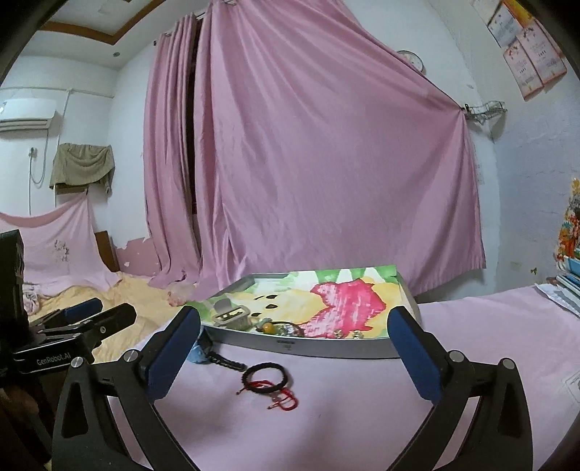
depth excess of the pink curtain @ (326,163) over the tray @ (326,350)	79.4 cm
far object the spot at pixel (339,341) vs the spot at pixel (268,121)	the spot at pixel (268,121)
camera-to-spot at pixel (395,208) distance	97.5 cm
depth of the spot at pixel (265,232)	110.2 cm
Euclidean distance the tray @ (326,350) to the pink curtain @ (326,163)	95.8 cm
